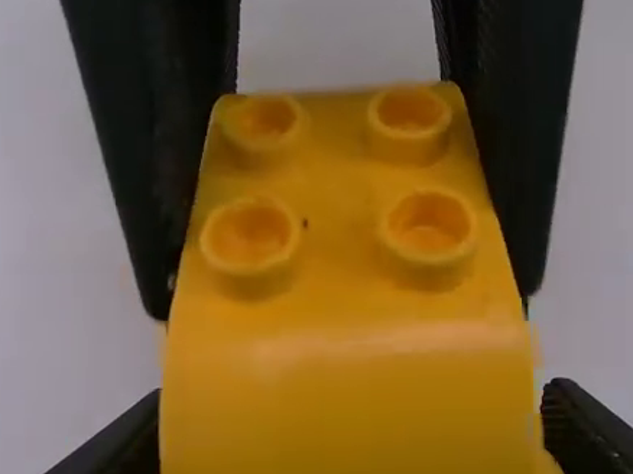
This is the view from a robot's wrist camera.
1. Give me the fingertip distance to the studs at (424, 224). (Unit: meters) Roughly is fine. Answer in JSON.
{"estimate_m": 0.05}
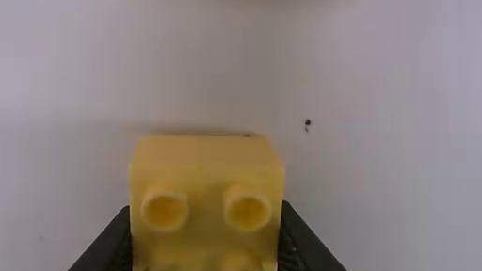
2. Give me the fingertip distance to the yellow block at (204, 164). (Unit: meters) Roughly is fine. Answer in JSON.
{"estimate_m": 0.03}
